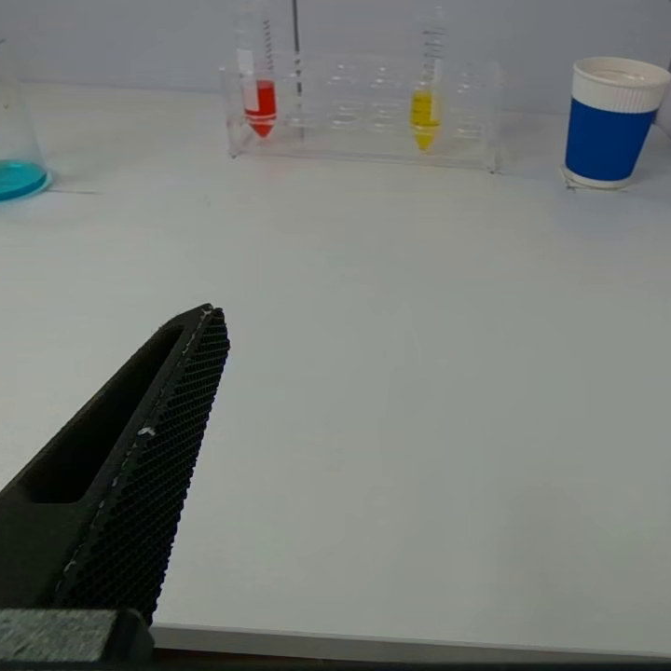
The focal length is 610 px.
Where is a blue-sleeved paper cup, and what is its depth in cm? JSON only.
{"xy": [617, 91], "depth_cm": 45.9}
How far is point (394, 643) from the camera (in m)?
0.21
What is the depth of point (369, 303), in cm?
36.4
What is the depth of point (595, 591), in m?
0.23
